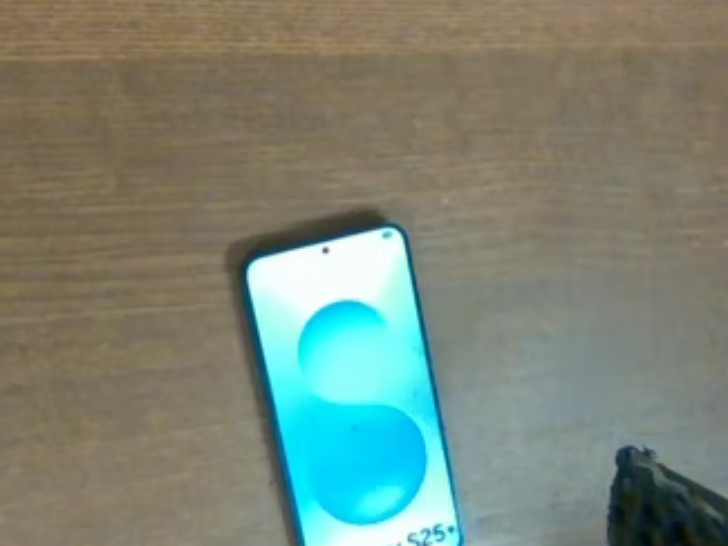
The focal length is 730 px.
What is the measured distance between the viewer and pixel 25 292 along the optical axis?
27.4 centimetres

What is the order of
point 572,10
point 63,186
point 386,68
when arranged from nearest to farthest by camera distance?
point 63,186 < point 386,68 < point 572,10

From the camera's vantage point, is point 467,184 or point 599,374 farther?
point 599,374

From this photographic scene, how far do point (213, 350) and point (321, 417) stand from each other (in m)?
0.055

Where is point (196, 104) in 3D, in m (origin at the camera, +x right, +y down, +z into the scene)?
(-0.070, -0.070, 0.292)

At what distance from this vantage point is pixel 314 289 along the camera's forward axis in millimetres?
310

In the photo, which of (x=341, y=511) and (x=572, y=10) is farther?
(x=572, y=10)

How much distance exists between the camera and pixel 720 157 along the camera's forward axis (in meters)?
0.393

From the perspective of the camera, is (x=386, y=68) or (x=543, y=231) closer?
(x=386, y=68)

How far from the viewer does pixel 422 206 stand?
13.16 inches

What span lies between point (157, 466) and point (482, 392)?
0.502ft

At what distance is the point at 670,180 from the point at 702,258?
0.045m

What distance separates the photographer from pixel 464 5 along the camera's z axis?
333mm

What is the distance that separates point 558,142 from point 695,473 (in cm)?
19.0

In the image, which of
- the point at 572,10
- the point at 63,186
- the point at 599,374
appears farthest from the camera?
the point at 599,374

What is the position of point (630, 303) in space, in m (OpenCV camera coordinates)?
(0.130, 0.015, 0.381)

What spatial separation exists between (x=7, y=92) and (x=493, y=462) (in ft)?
0.891

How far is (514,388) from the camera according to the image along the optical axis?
1.182 feet

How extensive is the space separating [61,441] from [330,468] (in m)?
0.114

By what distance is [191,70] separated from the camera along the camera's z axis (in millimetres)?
290

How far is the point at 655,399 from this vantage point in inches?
15.41

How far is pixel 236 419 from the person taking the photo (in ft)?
1.018

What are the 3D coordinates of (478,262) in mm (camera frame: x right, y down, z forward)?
(51, -5, 347)
